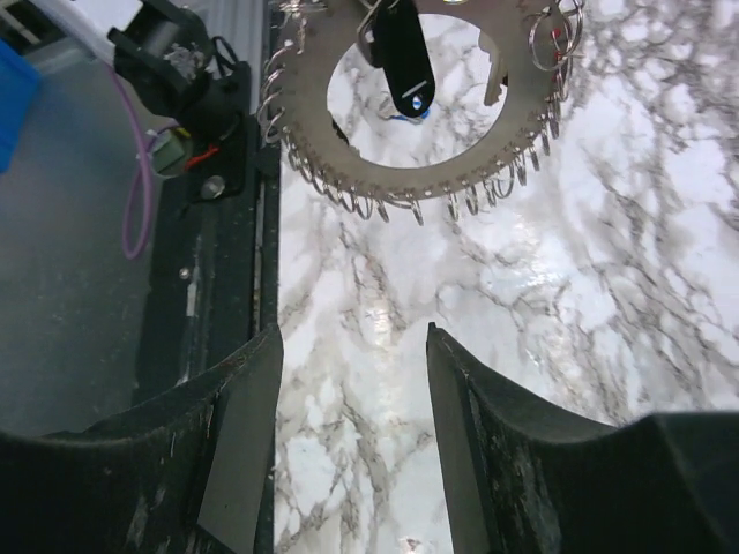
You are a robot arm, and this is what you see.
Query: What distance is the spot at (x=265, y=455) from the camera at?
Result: 12.4cm.
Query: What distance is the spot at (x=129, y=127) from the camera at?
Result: 59.7cm.
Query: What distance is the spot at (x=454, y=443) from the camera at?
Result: 10.5cm.
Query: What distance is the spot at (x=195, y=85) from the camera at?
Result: 45.7cm.
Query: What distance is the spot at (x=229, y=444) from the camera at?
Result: 9.3cm.
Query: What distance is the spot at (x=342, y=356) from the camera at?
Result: 37.8cm.
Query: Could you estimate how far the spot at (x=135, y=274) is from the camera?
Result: 49.1cm.
